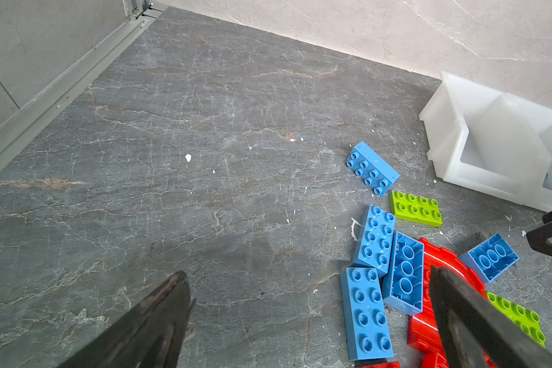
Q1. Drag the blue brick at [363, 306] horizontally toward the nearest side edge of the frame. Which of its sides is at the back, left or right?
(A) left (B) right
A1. (A)

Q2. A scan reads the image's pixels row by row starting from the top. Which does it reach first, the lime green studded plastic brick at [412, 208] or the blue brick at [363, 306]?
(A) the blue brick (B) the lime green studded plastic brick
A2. (B)

